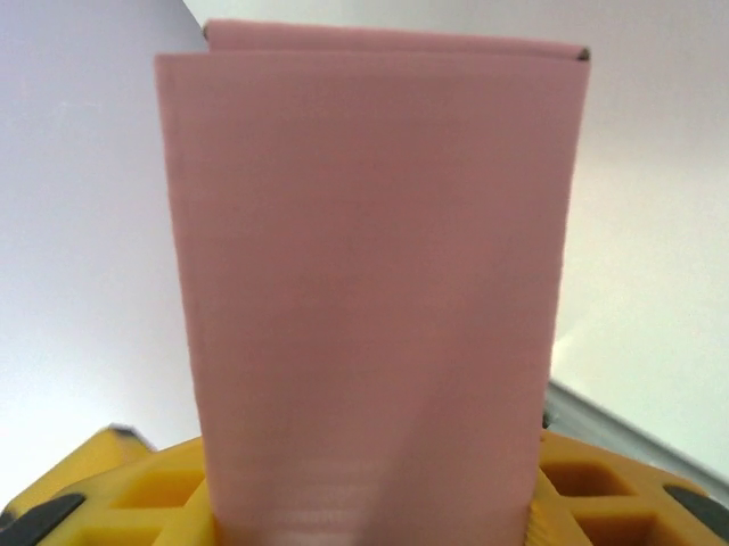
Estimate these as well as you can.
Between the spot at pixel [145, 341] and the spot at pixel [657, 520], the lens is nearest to the spot at pixel [657, 520].
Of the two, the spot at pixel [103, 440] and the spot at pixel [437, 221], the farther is the spot at pixel [103, 440].
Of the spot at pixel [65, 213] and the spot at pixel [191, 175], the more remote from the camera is the spot at pixel [65, 213].
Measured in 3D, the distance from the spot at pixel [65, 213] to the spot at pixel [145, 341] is 195 millimeters.
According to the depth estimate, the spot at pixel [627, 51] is 129 millimeters from the camera.
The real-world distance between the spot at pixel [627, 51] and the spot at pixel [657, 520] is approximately 128 millimeters.
